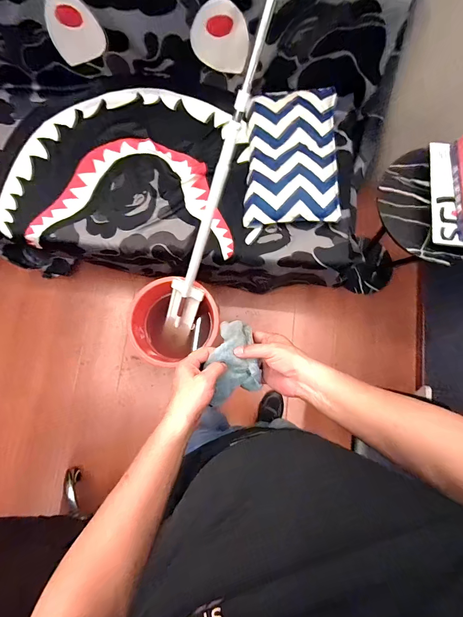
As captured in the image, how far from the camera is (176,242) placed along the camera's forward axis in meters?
1.20

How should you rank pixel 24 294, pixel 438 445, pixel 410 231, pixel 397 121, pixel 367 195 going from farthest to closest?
pixel 24 294
pixel 367 195
pixel 397 121
pixel 410 231
pixel 438 445

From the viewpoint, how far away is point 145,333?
4.093 feet

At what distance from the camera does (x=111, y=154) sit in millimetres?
1253

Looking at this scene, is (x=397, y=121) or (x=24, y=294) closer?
(x=397, y=121)

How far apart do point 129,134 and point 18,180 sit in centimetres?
47.8

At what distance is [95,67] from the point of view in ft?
3.96

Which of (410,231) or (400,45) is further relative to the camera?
(400,45)

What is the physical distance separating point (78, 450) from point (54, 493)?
0.20 meters

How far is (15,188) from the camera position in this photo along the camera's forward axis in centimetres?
123.1

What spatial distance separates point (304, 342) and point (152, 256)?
82.7cm

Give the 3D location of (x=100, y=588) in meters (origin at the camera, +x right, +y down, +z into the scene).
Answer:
(-0.132, 0.281, 0.309)

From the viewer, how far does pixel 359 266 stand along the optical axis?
5.034 ft

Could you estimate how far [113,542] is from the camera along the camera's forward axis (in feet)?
1.09

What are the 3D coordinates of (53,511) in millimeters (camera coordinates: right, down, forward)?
(-791, 904, 1374)

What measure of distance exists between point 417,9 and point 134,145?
1.08 metres

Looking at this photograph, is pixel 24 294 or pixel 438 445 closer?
pixel 438 445

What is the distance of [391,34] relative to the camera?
39.11 inches

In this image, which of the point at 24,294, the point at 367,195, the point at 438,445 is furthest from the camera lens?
the point at 24,294

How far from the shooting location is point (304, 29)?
3.347ft

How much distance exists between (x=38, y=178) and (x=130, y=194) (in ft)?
1.29

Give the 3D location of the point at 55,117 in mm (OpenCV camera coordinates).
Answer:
(-735, -798, 1291)

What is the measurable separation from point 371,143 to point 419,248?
2.099 feet
